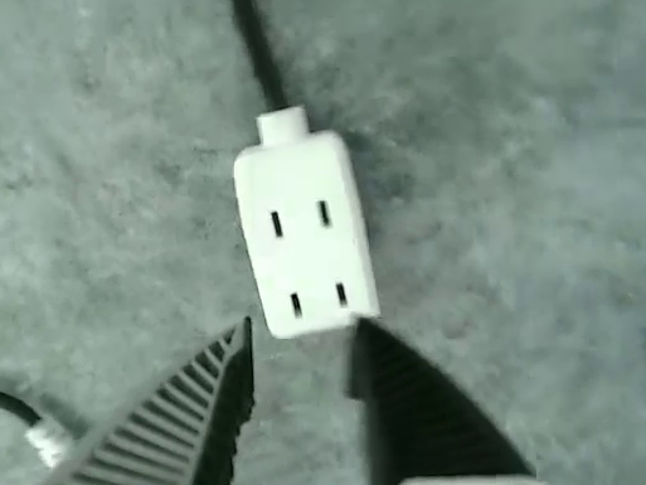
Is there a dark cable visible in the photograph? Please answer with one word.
Yes
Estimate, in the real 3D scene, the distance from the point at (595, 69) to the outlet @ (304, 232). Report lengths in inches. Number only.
3.0
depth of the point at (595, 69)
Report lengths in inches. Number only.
5.3
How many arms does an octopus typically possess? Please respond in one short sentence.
An octopus typically possesses eight arms.
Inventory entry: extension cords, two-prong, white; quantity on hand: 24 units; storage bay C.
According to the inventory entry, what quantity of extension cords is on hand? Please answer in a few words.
24 units
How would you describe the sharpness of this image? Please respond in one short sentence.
The image is somewhat soft and blurry.
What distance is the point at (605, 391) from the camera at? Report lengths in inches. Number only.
7.2
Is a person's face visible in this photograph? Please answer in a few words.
No, none is visible.
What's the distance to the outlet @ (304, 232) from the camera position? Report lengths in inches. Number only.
5.4
